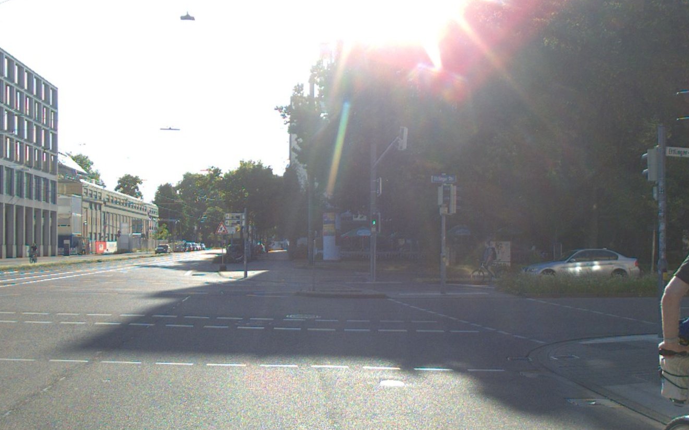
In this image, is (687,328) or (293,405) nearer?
(687,328)

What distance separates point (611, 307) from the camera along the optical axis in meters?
21.2

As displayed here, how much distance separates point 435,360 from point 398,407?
3843 mm

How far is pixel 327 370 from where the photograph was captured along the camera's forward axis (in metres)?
10.7

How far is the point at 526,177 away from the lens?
140 ft

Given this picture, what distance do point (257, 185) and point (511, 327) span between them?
194 ft

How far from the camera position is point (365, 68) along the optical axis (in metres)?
48.5

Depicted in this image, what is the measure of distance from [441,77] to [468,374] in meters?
36.1

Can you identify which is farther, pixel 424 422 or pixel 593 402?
pixel 593 402

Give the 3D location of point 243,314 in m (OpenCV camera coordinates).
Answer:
(-2.27, 2.15, 18.95)

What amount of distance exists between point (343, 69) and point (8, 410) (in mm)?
44938

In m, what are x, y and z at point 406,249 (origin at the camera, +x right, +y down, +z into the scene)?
(5.26, 2.85, 72.67)

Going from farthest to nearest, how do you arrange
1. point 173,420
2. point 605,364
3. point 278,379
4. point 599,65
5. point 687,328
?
point 599,65, point 605,364, point 278,379, point 173,420, point 687,328

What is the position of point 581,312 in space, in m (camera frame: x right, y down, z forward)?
(5.56, 2.19, 20.00)

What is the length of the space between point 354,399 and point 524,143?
35.2m

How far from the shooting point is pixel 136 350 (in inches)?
485

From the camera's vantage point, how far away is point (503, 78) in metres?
42.0

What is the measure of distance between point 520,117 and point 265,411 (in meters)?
35.6

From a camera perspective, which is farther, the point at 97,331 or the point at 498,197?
the point at 498,197

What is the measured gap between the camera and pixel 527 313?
19899 millimetres

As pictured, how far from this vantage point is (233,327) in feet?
53.0

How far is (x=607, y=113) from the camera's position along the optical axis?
164 ft

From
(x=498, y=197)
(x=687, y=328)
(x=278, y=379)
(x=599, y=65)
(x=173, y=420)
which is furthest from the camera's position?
(x=498, y=197)
